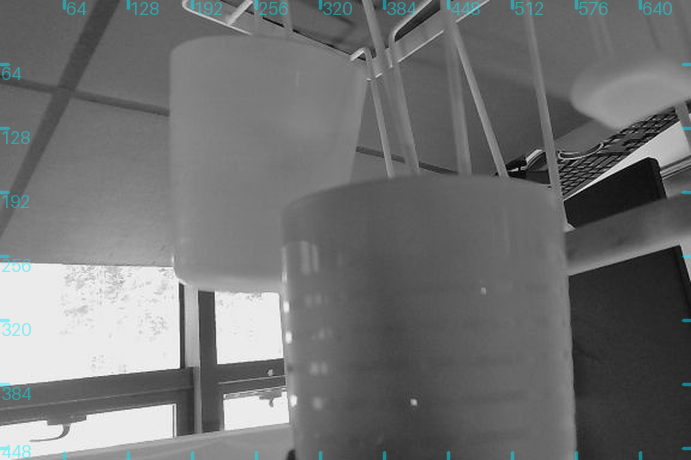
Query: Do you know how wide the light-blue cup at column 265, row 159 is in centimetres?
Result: 6.4 centimetres
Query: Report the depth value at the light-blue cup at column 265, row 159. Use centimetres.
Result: 18.1 centimetres
